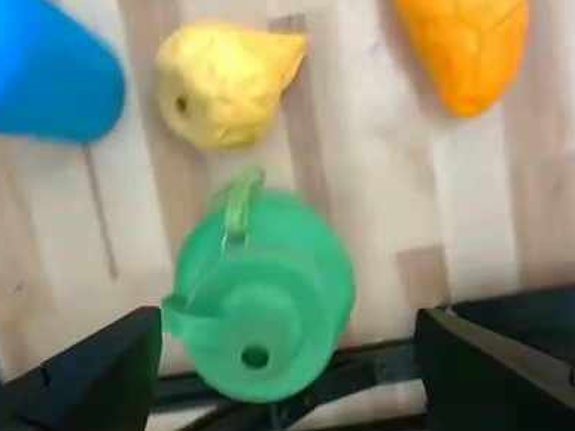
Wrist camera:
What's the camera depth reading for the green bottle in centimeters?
14 cm
